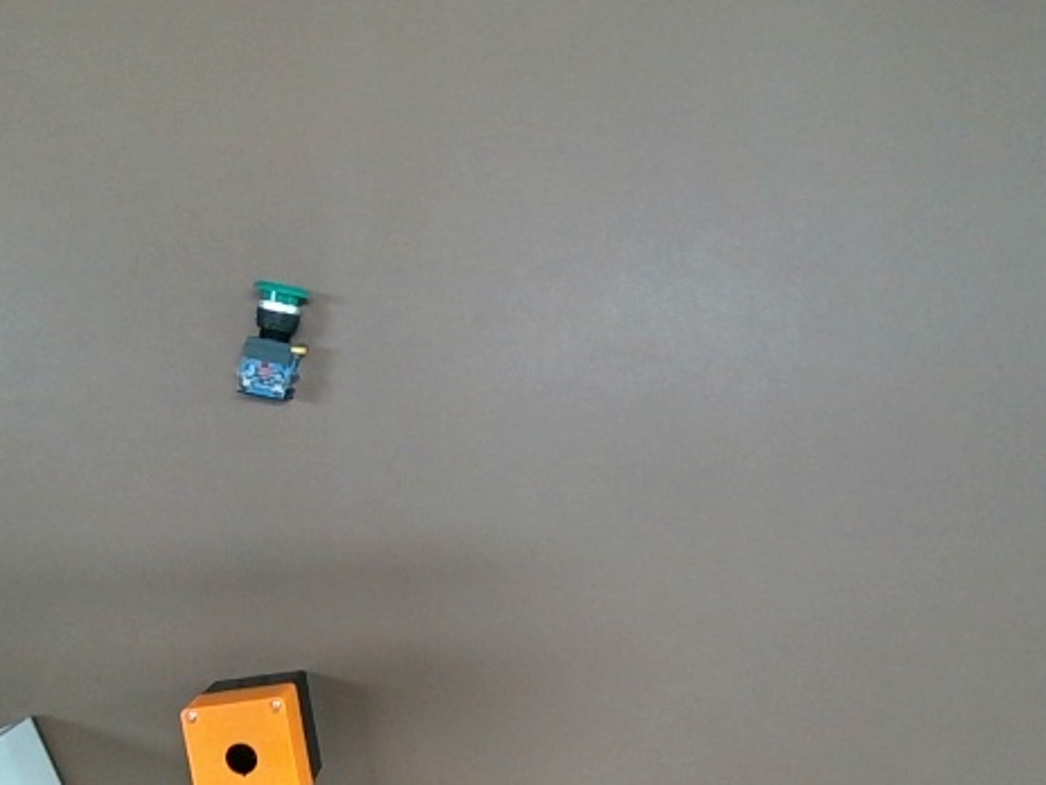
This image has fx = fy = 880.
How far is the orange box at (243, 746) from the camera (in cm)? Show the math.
Real size ≈ 8.9 cm
Edges: (187, 754), (317, 737)
Size in the image = √((317 − 187)² + (754 − 737)²) = 131 px
Depth = focal length × real size ÷ size in the image = 880 × 8.9 ÷ 131 = 59.8 cm
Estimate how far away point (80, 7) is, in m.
0.603
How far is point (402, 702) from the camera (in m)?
0.648
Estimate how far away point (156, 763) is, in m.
0.657
